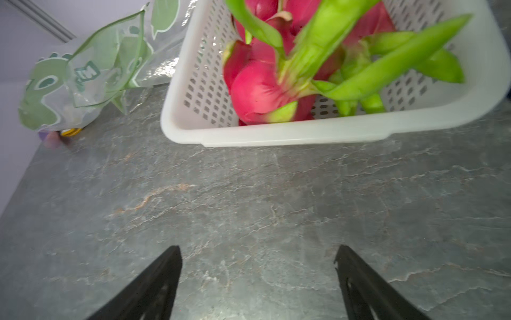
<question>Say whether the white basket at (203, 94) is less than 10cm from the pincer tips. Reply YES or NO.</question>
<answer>NO</answer>
